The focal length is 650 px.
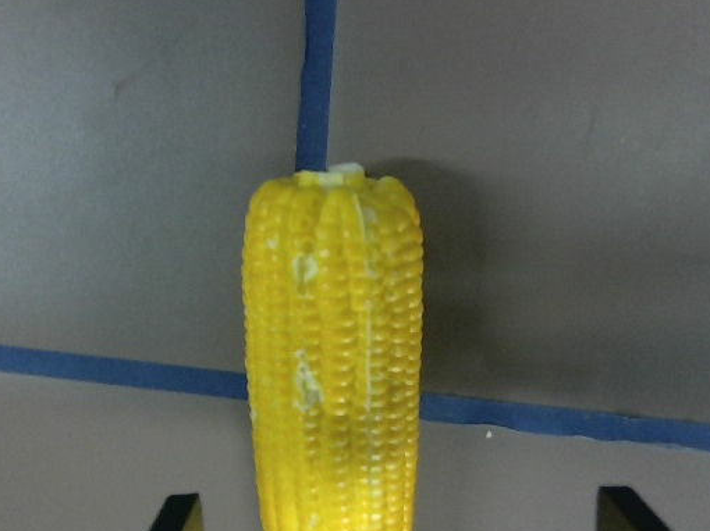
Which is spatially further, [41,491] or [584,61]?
[41,491]

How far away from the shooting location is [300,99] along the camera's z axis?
0.204 metres

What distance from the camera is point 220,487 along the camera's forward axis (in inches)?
9.18

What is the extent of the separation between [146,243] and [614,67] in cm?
15.8

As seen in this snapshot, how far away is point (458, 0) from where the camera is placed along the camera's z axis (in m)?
0.194

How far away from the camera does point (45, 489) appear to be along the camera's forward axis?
0.786 ft

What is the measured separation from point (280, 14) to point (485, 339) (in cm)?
12.2

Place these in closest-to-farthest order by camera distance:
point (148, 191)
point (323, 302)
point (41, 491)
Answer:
point (323, 302), point (148, 191), point (41, 491)

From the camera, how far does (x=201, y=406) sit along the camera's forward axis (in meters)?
0.228

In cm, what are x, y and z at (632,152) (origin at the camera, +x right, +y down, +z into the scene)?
(8.5, -3.5, 19.8)

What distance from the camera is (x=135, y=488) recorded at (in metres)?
0.236

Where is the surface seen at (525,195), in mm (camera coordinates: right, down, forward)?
(53, -22, 204)

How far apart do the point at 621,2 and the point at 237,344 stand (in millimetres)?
161

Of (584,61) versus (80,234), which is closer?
(584,61)

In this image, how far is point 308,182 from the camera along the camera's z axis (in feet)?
0.575

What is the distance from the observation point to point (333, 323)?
167 millimetres

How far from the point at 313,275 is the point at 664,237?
0.114 m

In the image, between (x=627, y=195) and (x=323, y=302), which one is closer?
(x=323, y=302)

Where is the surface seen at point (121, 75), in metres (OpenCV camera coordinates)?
(-0.075, -0.061, 0.207)

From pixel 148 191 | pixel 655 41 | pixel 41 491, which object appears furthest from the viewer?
pixel 41 491

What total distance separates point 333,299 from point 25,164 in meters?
0.124

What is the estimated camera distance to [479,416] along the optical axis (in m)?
0.220

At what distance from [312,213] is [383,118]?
5.3 cm
